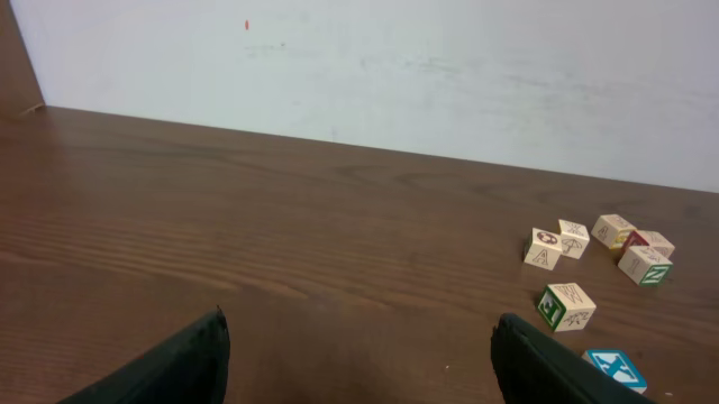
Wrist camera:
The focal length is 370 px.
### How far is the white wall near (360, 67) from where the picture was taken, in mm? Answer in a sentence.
Its depth is about 551 millimetres.

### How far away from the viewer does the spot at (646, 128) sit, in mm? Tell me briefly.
Estimated at 568 millimetres.

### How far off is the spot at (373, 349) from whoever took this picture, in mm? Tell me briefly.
Roughly 284 millimetres.

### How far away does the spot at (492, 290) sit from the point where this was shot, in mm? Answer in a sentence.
It's roughly 355 millimetres from the lens.

